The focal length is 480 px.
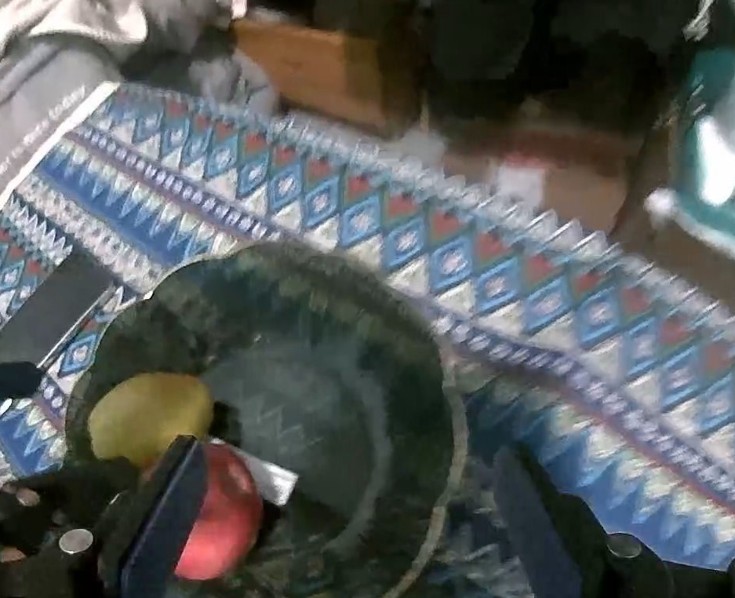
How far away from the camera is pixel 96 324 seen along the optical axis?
354mm

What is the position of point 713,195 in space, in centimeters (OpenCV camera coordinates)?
(34.2, -10.6, 38.2)

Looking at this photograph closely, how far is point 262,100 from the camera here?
0.872 m

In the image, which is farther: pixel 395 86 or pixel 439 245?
pixel 395 86

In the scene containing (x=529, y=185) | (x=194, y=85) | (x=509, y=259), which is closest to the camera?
(x=509, y=259)

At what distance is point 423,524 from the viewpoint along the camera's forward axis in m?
0.205

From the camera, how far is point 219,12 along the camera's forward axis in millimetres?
759

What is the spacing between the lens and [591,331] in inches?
10.23

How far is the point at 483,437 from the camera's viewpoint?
0.832 feet

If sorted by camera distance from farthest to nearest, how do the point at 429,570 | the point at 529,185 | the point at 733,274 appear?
the point at 529,185
the point at 733,274
the point at 429,570

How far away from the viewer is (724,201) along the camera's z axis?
1.241 ft

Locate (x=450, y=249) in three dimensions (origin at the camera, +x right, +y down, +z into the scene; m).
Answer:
(0.056, -0.033, 0.325)

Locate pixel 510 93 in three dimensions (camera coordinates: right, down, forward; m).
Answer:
(0.235, -0.338, 0.722)

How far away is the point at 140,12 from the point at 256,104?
34.5 cm

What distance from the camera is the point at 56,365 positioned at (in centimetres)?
33.7

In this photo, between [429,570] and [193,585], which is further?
[193,585]

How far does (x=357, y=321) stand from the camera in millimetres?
282

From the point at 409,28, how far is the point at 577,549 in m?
0.606

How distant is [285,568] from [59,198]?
40.5 centimetres

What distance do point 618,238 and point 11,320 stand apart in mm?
718

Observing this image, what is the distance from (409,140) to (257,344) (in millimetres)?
658

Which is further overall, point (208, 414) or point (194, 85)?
point (194, 85)

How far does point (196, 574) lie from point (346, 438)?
11.9 centimetres
